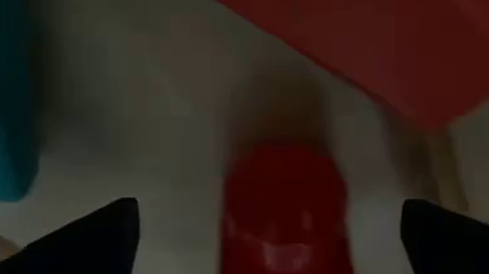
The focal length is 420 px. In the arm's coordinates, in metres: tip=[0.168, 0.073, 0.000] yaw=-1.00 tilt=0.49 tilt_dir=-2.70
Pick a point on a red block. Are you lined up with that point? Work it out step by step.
Red block: at (286, 269)
Where the gripper would land: (274, 214)
Offset right in the image ~ 0.002 m
Offset up in the image ~ 0.007 m, after correcting for the viewing angle (in raw pixels, the point is below the landing spot)
Image right, in the arm's axes = (cos(yaw), sin(yaw)) = (cos(-1.00), sin(-1.00)) = (0.540, -0.841)
Image up, in the arm's axes = (-sin(yaw), cos(yaw)) = (0.841, 0.540)
Move = offset right * image right + offset up * image up = 0.002 * (0.540, -0.841) + 0.007 * (0.841, 0.540) = (0.007, 0.002) m
New position = tip + move = (0.168, 0.073) + (0.007, 0.002) = (0.175, 0.075) m
Length of the move = sqrt(0.007**2 + 0.002**2) = 0.007 m
Lined up (within 0.02 m)? 0.007 < 0.02, so yes
